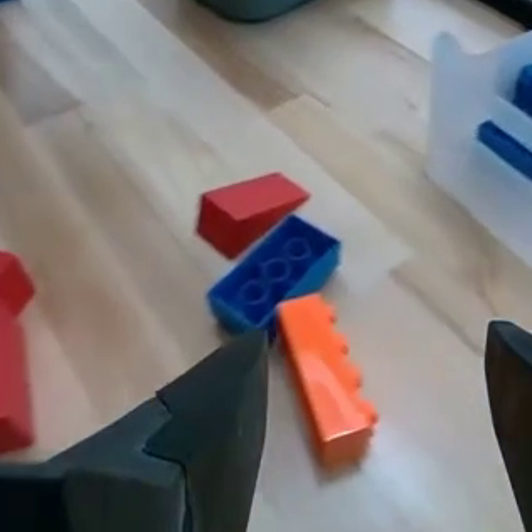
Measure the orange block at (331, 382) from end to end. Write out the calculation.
Physical span: about 7.0 cm
Edge pixels: (305, 297), (355, 459)
Span in the image = sqrt((355 - 305)^2 + (459 - 297)^2) = 170 px
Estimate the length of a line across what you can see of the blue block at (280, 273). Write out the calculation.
Physical span: about 6.8 cm
Edge pixels: (224, 327), (324, 233)
Span in the image = sqrt((324 - 224)^2 + (327 - 233)^2) = 137 px
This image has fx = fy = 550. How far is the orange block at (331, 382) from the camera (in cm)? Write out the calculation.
Depth = focal length * physical span / span in the image = 550 * 7.0 / 170 = 22.6 cm
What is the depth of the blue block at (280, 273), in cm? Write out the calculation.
Depth = focal length * physical span / span in the image = 550 * 6.8 / 137 = 27.3 cm
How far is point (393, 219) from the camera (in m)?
0.309
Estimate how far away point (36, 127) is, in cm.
35.9
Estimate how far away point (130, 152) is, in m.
0.344
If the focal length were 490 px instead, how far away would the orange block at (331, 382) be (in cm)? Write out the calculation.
Depth = focal length * physical span / span in the image = 490 * 7.0 / 170 = 20.2 cm
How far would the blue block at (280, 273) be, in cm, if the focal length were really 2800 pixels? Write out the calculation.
Depth = focal length * physical span / span in the image = 2800 * 6.8 / 137 = 139.0 cm
